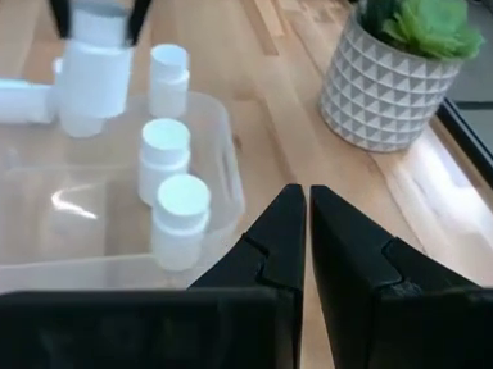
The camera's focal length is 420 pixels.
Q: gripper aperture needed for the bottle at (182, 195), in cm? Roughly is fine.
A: 4 cm
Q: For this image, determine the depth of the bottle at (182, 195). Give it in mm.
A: 285 mm
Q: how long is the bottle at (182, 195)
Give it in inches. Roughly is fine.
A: 3 in
